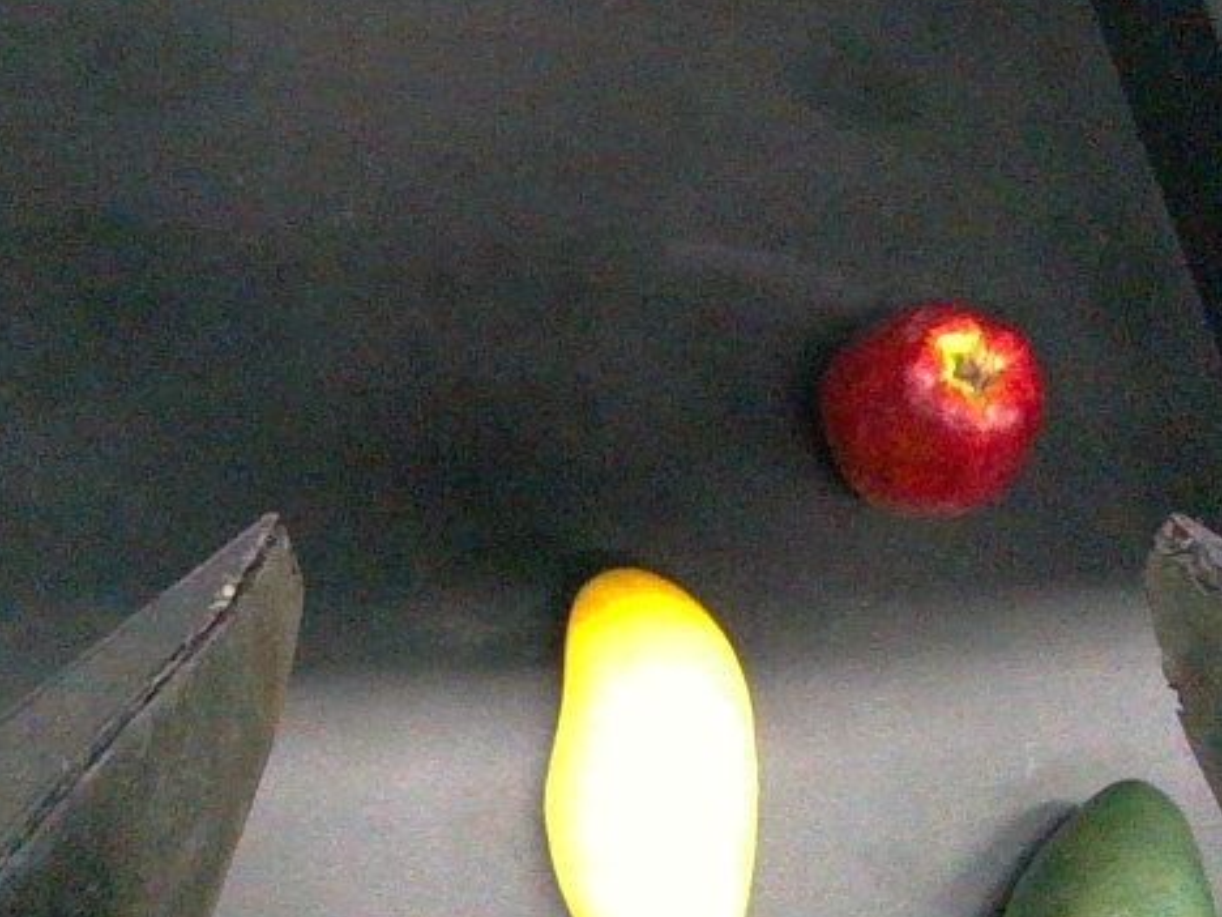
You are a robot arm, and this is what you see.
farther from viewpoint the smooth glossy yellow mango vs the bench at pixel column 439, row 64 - the bench
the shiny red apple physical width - 7.4 cm
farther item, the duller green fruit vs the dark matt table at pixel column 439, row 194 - the dark matt table
